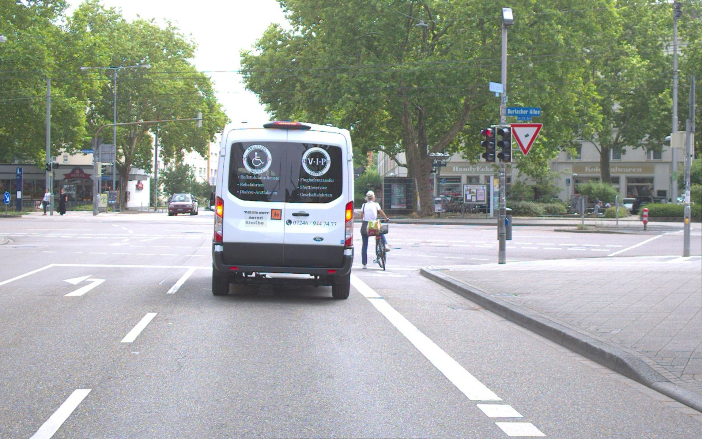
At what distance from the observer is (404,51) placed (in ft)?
248

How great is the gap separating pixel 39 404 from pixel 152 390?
40.3 inches

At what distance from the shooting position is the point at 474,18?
67.7 metres

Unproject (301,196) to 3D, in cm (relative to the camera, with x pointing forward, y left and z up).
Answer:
(1743, 65, 26)

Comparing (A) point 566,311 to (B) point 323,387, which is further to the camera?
(A) point 566,311

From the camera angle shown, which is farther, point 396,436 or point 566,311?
point 566,311

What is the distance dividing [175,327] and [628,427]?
6.68 m

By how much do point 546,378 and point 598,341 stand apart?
202 cm

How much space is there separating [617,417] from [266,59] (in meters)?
65.4

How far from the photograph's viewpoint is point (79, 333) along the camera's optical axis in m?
13.4

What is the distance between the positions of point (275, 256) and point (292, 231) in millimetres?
413

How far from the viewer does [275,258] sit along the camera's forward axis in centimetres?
1743

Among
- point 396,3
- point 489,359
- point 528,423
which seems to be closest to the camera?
point 528,423

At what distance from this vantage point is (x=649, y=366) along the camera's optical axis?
10905 millimetres

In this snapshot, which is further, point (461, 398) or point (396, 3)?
point (396, 3)

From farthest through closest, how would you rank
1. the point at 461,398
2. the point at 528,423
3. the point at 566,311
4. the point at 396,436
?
1. the point at 566,311
2. the point at 461,398
3. the point at 528,423
4. the point at 396,436

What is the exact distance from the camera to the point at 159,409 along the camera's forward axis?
8.71m

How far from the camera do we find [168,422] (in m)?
8.23

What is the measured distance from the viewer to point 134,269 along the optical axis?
25477 millimetres

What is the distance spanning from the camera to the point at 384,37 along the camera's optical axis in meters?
78.2

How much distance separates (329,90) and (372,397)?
202 ft

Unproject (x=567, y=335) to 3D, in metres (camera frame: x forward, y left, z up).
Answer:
(13.55, -2.37, -1.29)

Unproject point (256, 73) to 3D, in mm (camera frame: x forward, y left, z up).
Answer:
(74051, 5472, 8320)
